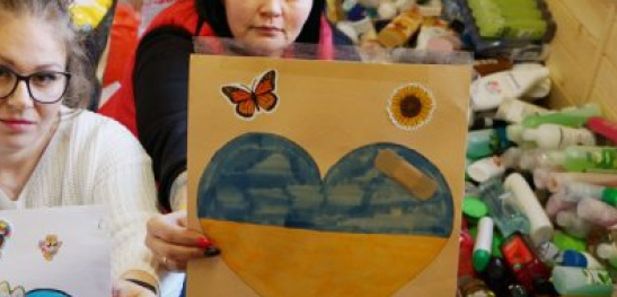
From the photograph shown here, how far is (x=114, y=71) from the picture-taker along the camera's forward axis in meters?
2.13

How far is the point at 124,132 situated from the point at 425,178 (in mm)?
516

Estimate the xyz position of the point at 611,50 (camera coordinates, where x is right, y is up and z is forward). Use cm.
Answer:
(72, 24, 212)

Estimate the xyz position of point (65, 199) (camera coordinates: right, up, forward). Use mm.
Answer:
(-341, -72, 1128)

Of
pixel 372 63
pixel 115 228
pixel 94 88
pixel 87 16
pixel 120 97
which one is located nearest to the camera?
pixel 372 63

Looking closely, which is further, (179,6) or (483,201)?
(483,201)

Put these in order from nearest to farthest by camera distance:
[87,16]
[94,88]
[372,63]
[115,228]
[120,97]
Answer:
[372,63], [115,228], [94,88], [120,97], [87,16]

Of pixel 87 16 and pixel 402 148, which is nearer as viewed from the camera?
pixel 402 148

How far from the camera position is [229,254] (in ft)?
2.81

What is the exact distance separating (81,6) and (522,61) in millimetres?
1243

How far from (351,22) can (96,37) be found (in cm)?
91

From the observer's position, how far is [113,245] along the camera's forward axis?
105cm

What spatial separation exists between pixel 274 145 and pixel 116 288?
0.25 m

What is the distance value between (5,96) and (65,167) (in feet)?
0.55

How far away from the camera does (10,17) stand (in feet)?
3.29

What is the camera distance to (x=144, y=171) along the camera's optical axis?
3.80ft

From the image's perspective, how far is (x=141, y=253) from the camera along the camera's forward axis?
991mm

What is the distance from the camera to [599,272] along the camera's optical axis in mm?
1776

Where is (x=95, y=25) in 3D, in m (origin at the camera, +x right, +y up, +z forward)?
(-0.58, 0.34, 2.20)

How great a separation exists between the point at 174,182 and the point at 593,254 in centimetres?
105

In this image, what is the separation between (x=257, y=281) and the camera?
863 millimetres

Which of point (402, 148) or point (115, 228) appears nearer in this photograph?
point (402, 148)

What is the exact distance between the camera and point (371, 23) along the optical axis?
2708mm
